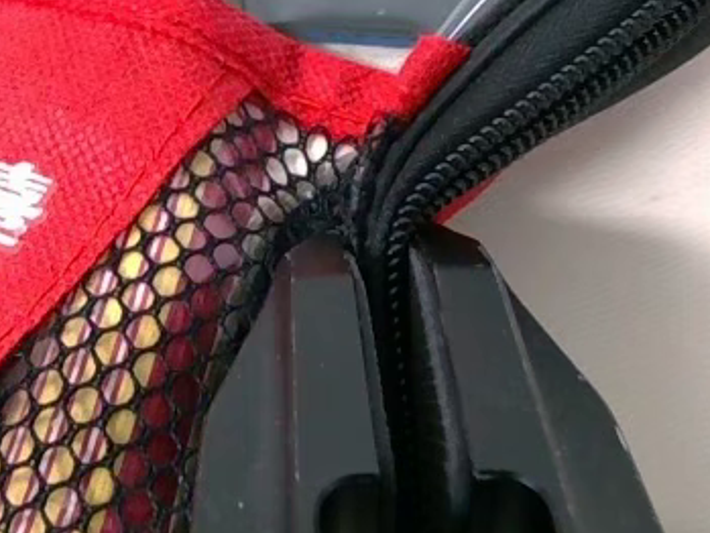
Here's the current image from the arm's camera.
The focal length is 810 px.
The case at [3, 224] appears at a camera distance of 103 mm.
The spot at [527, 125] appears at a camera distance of 88 mm.
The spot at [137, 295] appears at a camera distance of 99 mm.
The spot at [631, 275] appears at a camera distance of 106 mm.
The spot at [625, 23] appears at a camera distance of 86 mm.
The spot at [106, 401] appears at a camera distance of 90 mm.
